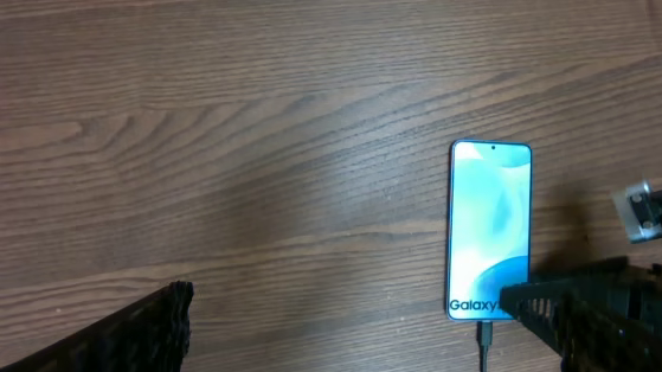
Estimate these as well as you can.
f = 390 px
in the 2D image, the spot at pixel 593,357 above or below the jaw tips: below
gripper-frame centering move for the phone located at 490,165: 10cm right and 7cm down
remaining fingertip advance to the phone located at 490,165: 24cm
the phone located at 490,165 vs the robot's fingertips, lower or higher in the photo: higher
